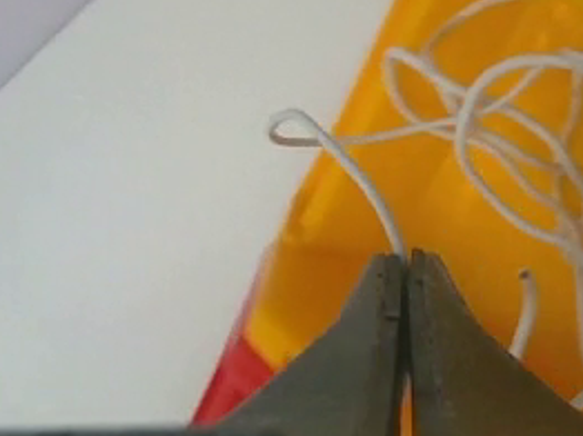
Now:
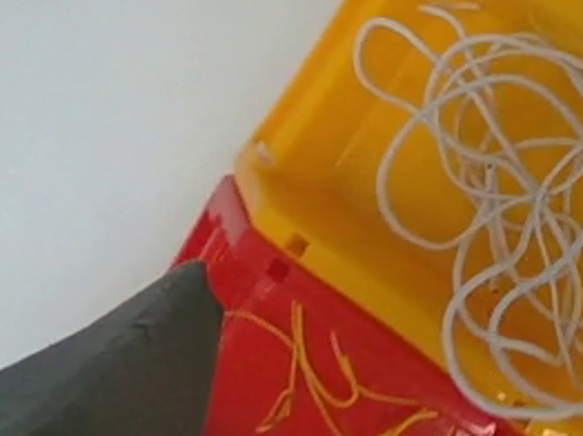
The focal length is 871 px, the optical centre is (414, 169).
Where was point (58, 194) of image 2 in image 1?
[148, 248]
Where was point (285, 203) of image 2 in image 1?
[294, 300]
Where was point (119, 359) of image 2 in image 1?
on the gripper
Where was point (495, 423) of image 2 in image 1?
out of view
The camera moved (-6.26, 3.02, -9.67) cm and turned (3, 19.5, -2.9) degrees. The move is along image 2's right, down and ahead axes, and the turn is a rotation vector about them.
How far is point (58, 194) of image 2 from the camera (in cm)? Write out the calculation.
Same point in image 1: (148, 248)
Lens distortion: small
With the camera's turn undone = (148, 248) rotated by (-3, -19.5, 2.9) degrees = (-239, 289)
Parallax in x = -239 − 58 = -297 px
Pixels from centre = -239 − 414 = -653 px
Depth = (focal length × move right − pixels from centre × move ahead) / parallax = (871 × (-6.26) − (-653) × (-9.67)) / (-297) = (-5452.46 − 6314.51) / (-297) = -11766.97 / (-297) = 39.6 cm
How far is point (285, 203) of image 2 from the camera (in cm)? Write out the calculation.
Same point in image 1: (294, 300)
Lens distortion: small
With the camera's turn undone = (294, 300) rotated by (-3, -19.5, 2.9) degrees = (-48, 351)
Parallax in x = -48 − 285 = -333 px
Pixels from centre = -48 − 414 = -462 px
Depth = (focal length × move right − pixels from centre × move ahead) / parallax = (871 × (-6.26) − (-462) × (-9.67)) / (-333) = (-5452.46 − 4467.54) / (-333) = -9920 / (-333) = 29.8 cm
